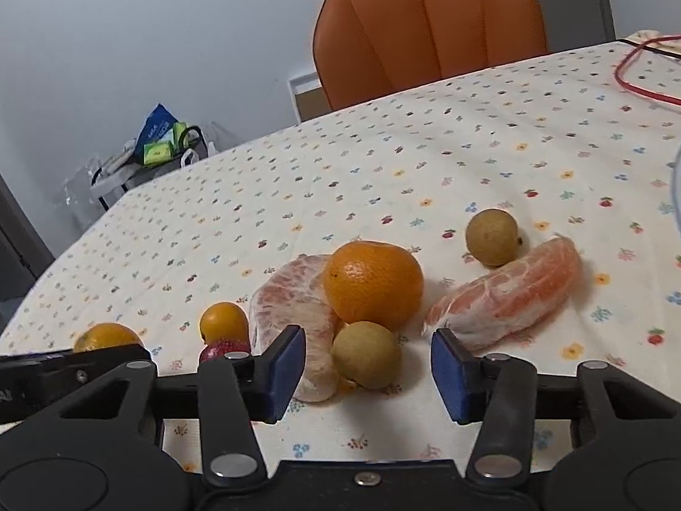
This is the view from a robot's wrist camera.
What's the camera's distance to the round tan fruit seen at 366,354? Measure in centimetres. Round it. I'd say 16cm.
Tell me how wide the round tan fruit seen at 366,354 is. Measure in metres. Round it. I'd put it at 0.03m.
